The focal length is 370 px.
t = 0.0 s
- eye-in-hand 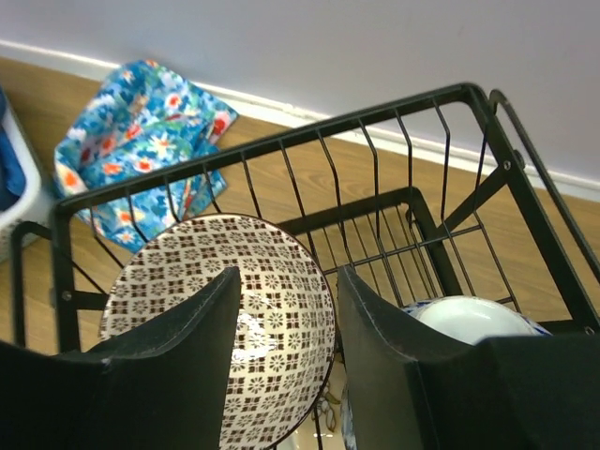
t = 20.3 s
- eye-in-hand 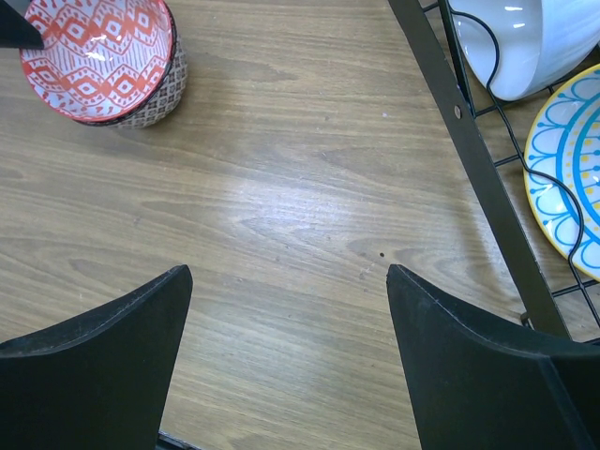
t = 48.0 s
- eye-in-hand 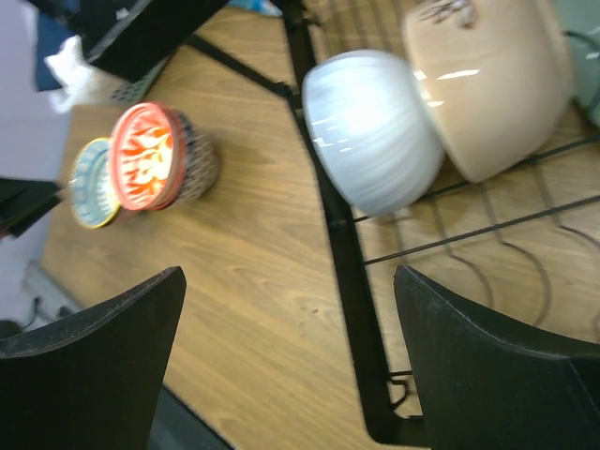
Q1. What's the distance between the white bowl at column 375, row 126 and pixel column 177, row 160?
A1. 0.234 metres.

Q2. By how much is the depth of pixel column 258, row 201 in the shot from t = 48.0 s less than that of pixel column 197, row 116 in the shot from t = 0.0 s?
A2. 0.077 metres.

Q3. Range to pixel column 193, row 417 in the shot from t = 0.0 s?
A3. 0.087 metres.

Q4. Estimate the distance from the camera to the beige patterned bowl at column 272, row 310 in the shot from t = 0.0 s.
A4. 0.211 metres.

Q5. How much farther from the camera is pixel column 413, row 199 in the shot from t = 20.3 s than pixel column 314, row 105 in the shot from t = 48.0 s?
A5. 0.052 metres.

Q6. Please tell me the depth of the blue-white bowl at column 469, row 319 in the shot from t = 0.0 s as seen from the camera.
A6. 0.156 metres.

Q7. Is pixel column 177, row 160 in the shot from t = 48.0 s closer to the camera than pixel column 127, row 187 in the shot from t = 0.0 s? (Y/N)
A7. N.

